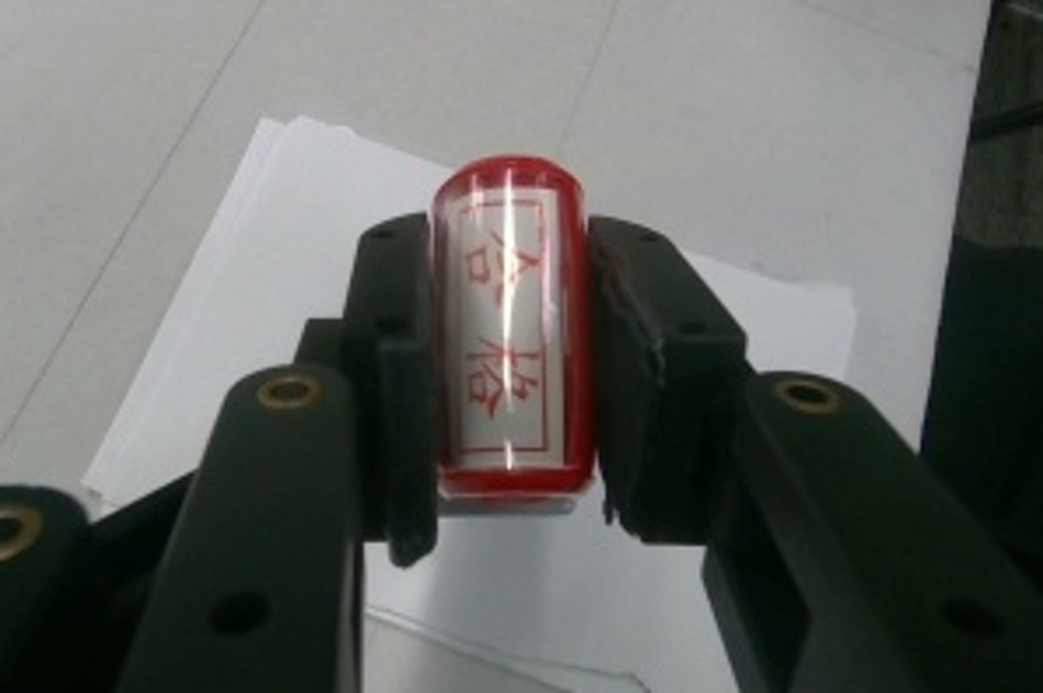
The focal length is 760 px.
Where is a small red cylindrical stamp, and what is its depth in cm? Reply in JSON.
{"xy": [509, 204], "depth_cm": 10.5}
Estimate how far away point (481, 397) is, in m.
0.10
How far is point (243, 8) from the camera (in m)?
0.21
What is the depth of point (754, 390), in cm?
8.0
